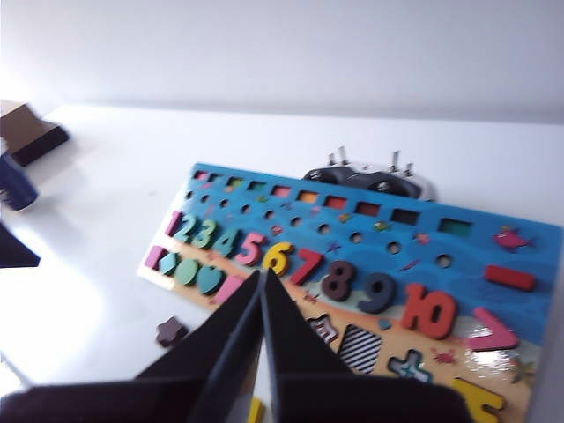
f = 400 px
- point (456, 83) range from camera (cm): 57.3
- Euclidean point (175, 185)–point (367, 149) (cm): 32.7
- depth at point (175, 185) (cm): 68.8
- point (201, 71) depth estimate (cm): 81.1
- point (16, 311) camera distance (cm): 57.9
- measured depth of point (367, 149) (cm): 61.0
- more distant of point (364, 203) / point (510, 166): point (510, 166)
